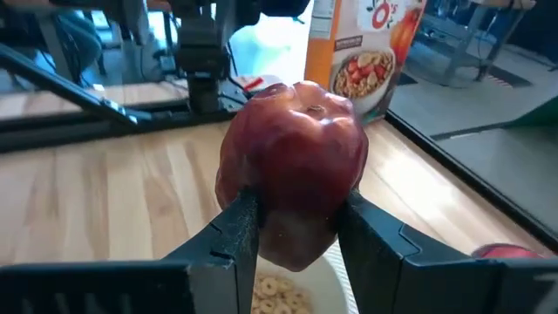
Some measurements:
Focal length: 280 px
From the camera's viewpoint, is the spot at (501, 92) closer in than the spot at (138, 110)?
No
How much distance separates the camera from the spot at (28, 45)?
Approx. 1.27 m
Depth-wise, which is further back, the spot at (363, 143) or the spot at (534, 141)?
The spot at (534, 141)
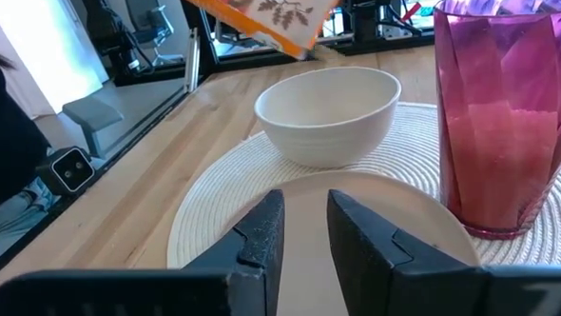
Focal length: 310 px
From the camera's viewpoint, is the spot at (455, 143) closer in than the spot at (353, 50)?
Yes
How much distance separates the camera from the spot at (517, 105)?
Approx. 0.16 m
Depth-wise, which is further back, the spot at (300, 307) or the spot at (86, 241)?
The spot at (86, 241)
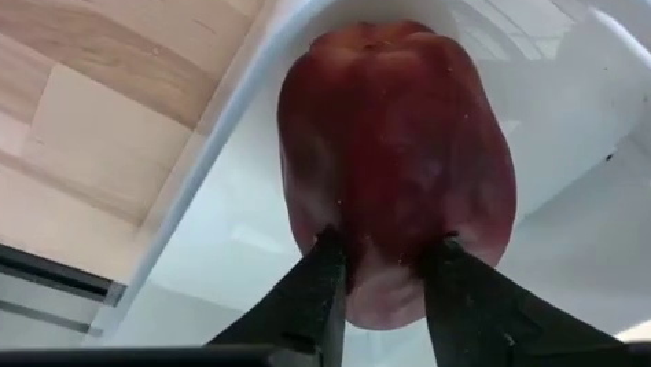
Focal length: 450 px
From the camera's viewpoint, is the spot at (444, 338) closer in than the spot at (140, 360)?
No
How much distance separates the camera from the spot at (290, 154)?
Approx. 0.11 m
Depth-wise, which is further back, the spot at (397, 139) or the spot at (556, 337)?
The spot at (397, 139)
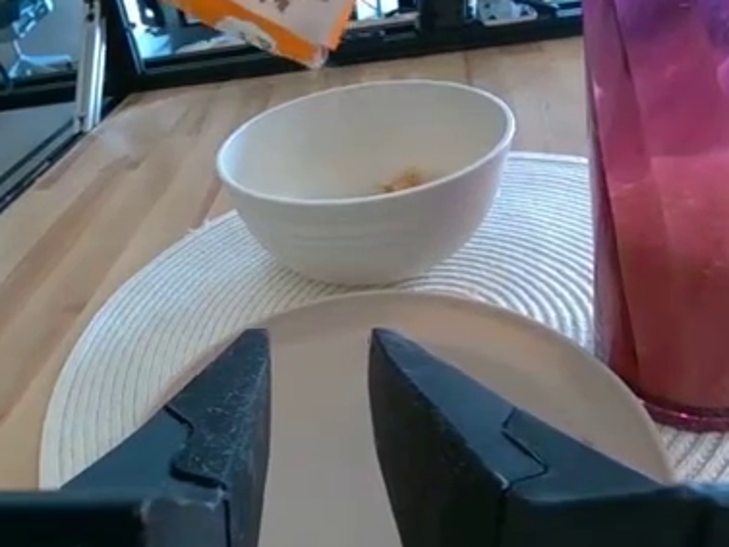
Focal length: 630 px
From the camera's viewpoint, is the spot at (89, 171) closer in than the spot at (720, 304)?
No
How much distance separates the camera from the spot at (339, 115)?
Approx. 0.38 m
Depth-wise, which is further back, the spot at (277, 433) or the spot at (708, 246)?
The spot at (277, 433)
